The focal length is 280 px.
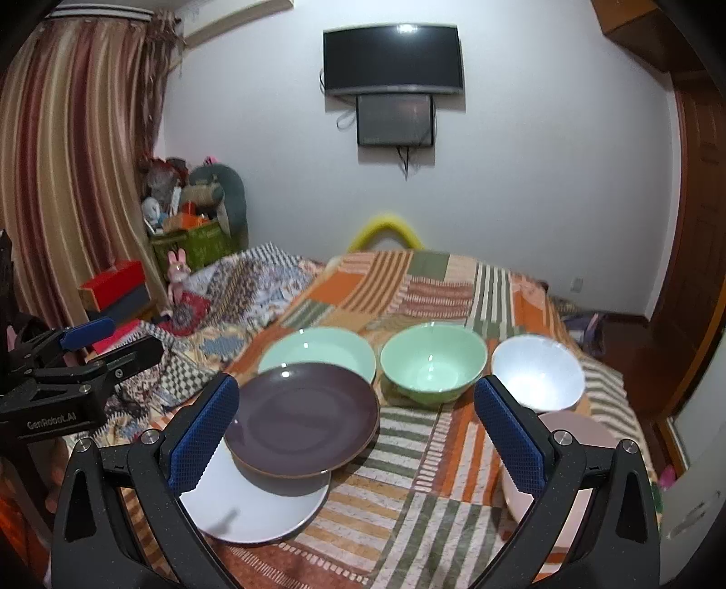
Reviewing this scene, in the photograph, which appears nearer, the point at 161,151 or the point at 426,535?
the point at 426,535

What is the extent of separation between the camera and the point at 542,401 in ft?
1.02

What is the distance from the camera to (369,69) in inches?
42.61

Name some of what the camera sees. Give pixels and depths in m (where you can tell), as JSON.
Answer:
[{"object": "pink bowl", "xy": [585, 430]}, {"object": "mint green bowl", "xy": [431, 362], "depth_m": 0.412}, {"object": "white bowl", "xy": [536, 369], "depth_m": 0.352}, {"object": "mint green plate", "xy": [317, 351], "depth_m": 0.475}, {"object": "dark purple plate", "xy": [299, 416], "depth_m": 0.327}, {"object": "white plate", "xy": [254, 512], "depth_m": 0.221}]

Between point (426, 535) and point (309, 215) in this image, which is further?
point (309, 215)

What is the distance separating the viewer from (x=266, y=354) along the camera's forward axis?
17.60 inches

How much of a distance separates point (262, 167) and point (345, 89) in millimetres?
706

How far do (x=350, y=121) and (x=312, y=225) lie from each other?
2.202 feet

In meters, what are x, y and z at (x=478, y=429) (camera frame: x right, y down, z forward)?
(0.151, 0.157, 0.292)

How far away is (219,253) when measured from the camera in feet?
5.13

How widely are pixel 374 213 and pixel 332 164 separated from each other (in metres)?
0.37

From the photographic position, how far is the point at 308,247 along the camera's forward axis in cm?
172.7

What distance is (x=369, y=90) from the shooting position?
114.4 cm

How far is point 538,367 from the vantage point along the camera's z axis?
13.82 inches

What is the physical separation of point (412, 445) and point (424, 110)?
56.67 inches

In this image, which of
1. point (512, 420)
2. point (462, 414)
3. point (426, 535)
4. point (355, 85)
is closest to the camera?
point (512, 420)

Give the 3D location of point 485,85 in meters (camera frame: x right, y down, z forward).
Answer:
(0.696, -1.149, 1.036)

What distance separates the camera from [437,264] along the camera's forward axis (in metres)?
0.79
